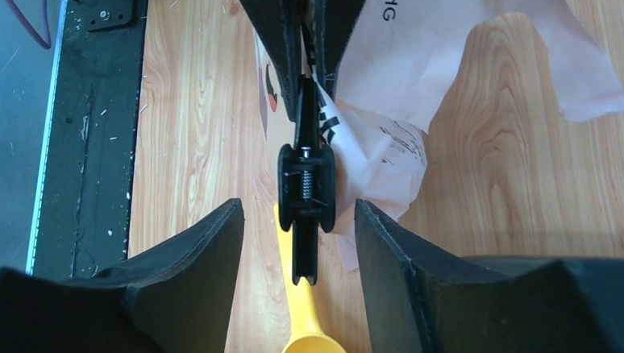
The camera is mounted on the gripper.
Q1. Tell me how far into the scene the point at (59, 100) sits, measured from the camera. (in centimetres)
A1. I'd estimate 40.6 cm.

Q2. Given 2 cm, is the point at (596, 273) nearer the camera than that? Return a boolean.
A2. false

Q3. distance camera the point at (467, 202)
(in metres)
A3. The point at (467, 202) sits about 0.296 m away.

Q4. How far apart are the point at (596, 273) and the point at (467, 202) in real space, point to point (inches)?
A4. Roughly 11.1 in in a straight line.

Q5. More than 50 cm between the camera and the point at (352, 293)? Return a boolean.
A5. false

